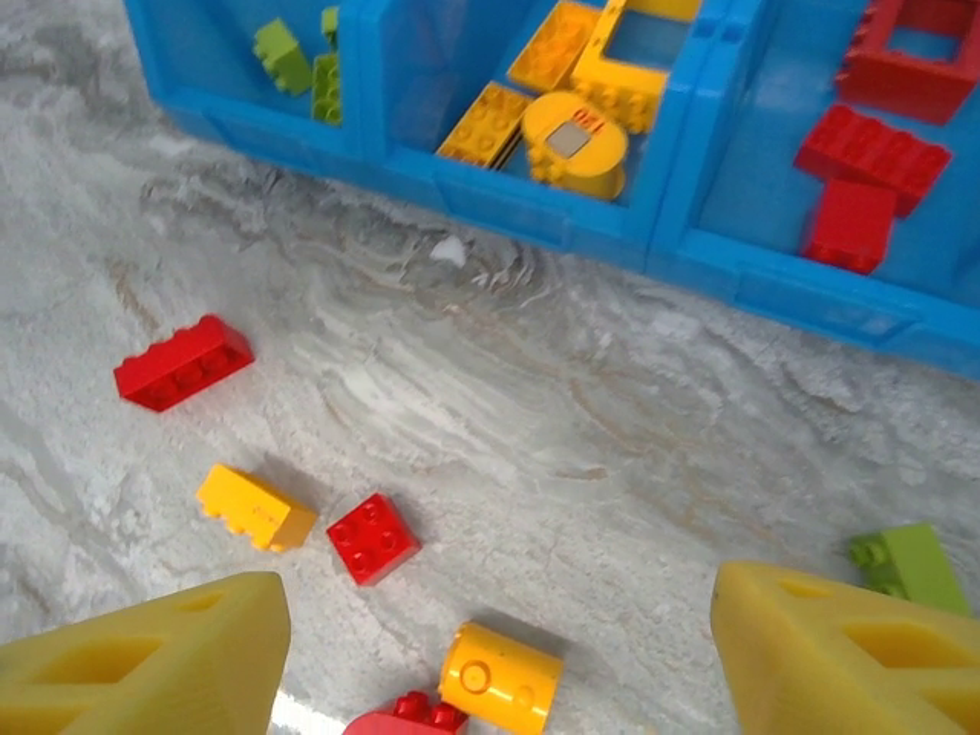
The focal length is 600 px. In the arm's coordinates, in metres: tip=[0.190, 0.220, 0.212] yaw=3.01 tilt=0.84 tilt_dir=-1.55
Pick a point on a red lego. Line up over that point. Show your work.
Red lego: at (202, 352)
Spot straight below the gripper: (572, 605)
Gap right in the picture: about -0.182 m
Gap up in the picture: about 0.127 m
Picture right, in the arm's axes = (cos(yaw), sin(yaw)) = (cos(3.01), sin(3.01)) = (-0.991, 0.131)
Picture up, in the arm's axes = (-sin(yaw), cos(yaw)) = (-0.131, -0.991)
Move = gap right * picture right + gap up * picture up = -0.182 * (-0.991, 0.131) + 0.127 * (-0.131, -0.991) = (0.164, -0.150) m
New position = tip + move = (0.190, 0.220) + (0.164, -0.150) = (0.354, 0.070) m
Length of the move = sqrt(0.164^2 + (-0.150)^2) = 0.222 m
Already lined up (within 0.02 m)? 0.222 >= 0.02, so no
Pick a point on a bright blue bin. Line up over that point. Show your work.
Bright blue bin: at (695, 199)
Spot straight below the gripper: (572, 605)
Gap right in the picture: about 0.069 m
Gap up in the picture: about 0.162 m
Picture right, in the arm's axes = (cos(yaw), sin(yaw)) = (cos(3.01), sin(3.01)) = (-0.991, 0.131)
Picture up, in the arm's axes = (-sin(yaw), cos(yaw)) = (-0.131, -0.991)
Move = gap right * picture right + gap up * picture up = 0.069 * (-0.991, 0.131) + 0.162 * (-0.131, -0.991) = (-0.090, -0.152) m
New position = tip + move = (0.190, 0.220) + (-0.090, -0.152) = (0.100, 0.068) m
Length of the move = sqrt((-0.090)^2 + (-0.152)^2) = 0.177 m
Already lined up (within 0.02 m)? 0.177 >= 0.02, so no
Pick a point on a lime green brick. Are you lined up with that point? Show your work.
Lime green brick: at (277, 49)
Spot straight below the gripper: (572, 605)
Gap right in the picture: about -0.160 m
Gap up in the picture: about 0.330 m
Picture right, in the arm's axes = (cos(yaw), sin(yaw)) = (cos(3.01), sin(3.01)) = (-0.991, 0.131)
Picture up, in the arm's axes = (-sin(yaw), cos(yaw)) = (-0.131, -0.991)
Move = gap right * picture right + gap up * picture up = -0.160 * (-0.991, 0.131) + 0.330 * (-0.131, -0.991) = (0.115, -0.348) m
New position = tip + move = (0.190, 0.220) + (0.115, -0.348) = (0.305, -0.128) m
Length of the move = sqrt(0.115^2 + (-0.348)^2) = 0.367 m
Lined up (within 0.02 m)? 0.367 >= 0.02, so no
